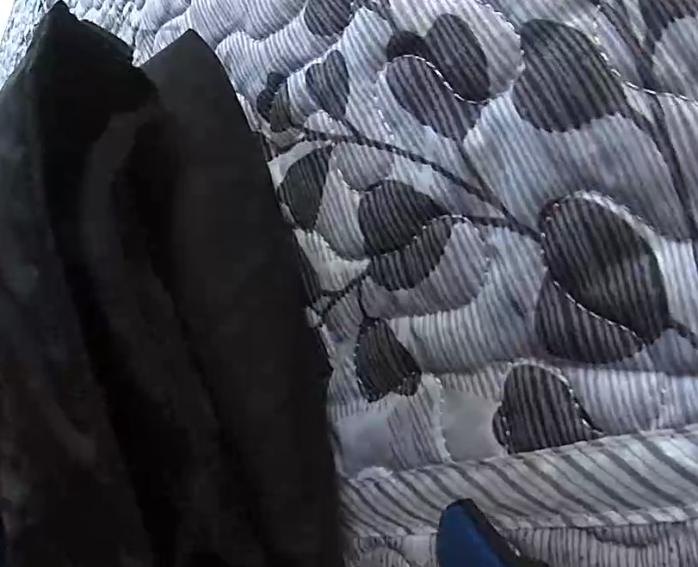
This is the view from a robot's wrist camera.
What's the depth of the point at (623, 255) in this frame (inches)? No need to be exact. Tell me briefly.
The depth of the point at (623, 255) is 3 in.
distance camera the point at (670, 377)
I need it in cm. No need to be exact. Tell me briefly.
Seen from the camera, the point at (670, 377) lies at a depth of 7 cm.
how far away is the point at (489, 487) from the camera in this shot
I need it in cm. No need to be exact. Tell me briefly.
The point at (489, 487) is at a depth of 10 cm.
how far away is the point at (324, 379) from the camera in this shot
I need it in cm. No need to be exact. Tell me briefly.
The point at (324, 379) lies at roughly 13 cm from the camera.
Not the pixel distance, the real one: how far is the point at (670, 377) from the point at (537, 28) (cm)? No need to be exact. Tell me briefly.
Measured in 3D, the distance from the point at (670, 377) to the point at (537, 28) is 6 cm.
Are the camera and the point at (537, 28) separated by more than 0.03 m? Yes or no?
Yes.
